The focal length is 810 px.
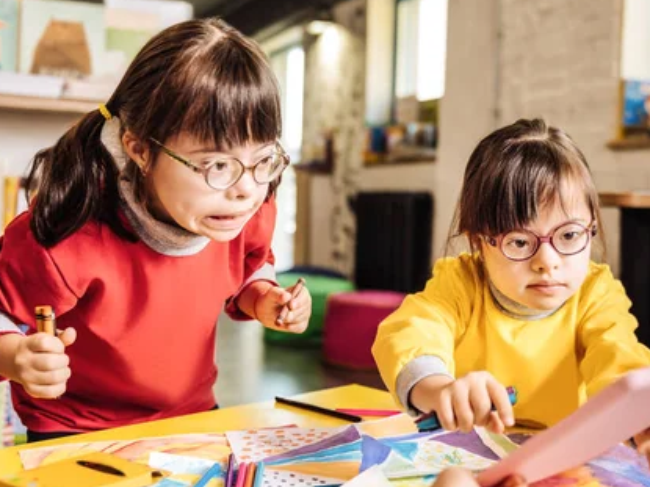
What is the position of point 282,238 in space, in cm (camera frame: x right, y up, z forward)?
(-45, 5, 877)

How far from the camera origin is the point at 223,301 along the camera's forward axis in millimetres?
1239

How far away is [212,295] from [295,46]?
710 cm

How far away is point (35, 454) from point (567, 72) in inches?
128

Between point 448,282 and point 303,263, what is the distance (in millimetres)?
6076

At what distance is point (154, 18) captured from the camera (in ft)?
8.86

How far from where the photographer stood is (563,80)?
3.64 metres

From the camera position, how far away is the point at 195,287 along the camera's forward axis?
3.82ft

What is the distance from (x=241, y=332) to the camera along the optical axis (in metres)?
5.27

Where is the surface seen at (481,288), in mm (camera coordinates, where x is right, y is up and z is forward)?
(205, -59, 1049)

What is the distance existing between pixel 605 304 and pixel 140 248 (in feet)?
2.03

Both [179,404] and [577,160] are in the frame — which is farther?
[179,404]

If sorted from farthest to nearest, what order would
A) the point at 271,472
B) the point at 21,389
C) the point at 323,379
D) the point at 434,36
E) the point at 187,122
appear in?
1. the point at 434,36
2. the point at 323,379
3. the point at 21,389
4. the point at 187,122
5. the point at 271,472

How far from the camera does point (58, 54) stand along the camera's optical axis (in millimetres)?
2639

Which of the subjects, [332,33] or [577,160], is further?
[332,33]

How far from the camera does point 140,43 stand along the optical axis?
2.70 metres

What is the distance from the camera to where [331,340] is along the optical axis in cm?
420

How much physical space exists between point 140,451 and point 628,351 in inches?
21.8

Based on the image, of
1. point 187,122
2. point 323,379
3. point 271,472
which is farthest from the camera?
point 323,379

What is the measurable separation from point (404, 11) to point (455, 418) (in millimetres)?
5464

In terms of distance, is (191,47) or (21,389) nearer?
(191,47)

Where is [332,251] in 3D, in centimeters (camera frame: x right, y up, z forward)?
(7, -6, 664)

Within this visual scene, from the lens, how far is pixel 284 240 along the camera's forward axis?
8791 millimetres
